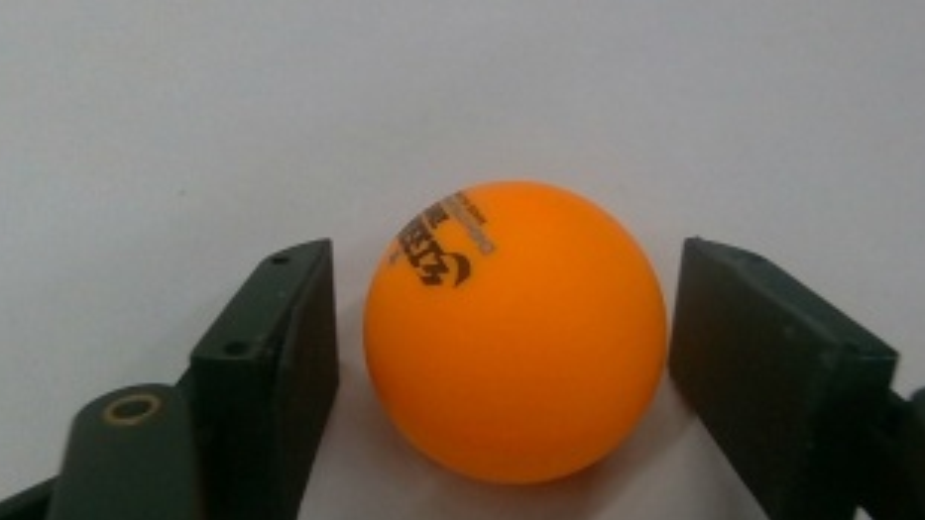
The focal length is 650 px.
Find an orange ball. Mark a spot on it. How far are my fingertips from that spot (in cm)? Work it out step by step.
Where the fingertips would meet: at (498, 294), depth ≈ 11.2 cm
Orange ball: at (516, 331), depth ≈ 7.2 cm
Forward = object depth − fingertip depth = 7.2 − 11.2 = -4.0 cm
Right of the fingertips ≈ -0.1 cm
Down from the fingertips ≈ 0.3 cm
Total distance = √(forward² + right² + down²) = √((-4.0)² + (-0.1)² + 0.3²) = 4.0 cm
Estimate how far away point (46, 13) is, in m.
0.152
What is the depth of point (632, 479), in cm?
9.9
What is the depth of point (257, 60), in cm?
14.3
